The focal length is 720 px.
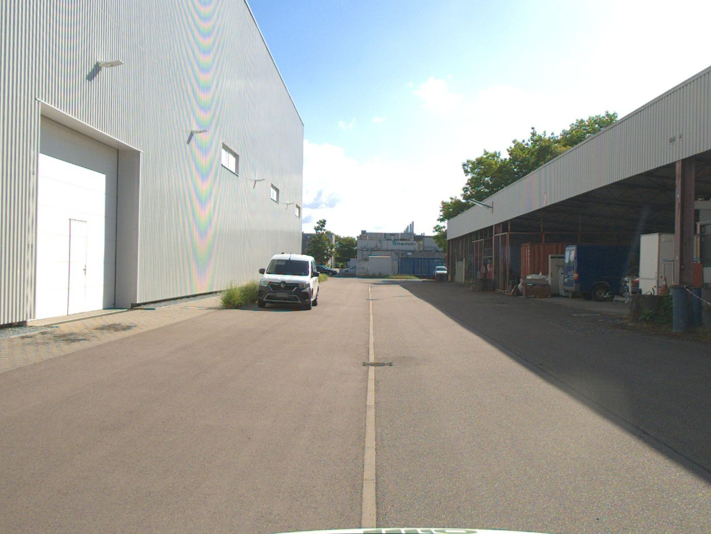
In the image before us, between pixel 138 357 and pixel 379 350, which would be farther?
pixel 379 350

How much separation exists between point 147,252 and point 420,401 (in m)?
15.4

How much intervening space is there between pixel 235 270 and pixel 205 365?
2549 cm

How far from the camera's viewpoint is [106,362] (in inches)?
419

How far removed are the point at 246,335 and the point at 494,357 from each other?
228 inches

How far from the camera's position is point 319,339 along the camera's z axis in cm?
1536

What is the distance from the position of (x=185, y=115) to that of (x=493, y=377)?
19.2 m

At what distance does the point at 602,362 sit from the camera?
438 inches

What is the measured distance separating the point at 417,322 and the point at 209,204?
1385 centimetres

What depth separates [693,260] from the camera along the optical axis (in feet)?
56.6

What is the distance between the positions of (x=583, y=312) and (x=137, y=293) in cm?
1374

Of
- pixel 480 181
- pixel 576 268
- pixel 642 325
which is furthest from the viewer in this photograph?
pixel 480 181

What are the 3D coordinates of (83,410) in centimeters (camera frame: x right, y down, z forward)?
(-275, 137, 737)

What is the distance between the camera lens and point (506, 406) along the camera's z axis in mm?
7883

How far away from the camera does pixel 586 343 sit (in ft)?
45.1

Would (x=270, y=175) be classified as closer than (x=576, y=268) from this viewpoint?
No

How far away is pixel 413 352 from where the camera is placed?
524 inches

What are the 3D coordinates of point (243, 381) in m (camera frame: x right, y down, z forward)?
(-1.47, 1.44, 9.50)

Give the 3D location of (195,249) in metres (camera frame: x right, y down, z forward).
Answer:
(-6.15, -0.65, 27.78)

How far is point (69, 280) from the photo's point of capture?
1795 cm

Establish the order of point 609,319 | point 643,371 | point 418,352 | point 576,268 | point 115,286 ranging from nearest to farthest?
1. point 643,371
2. point 418,352
3. point 609,319
4. point 115,286
5. point 576,268

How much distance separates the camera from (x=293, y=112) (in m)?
60.7

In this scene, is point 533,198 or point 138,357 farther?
point 533,198
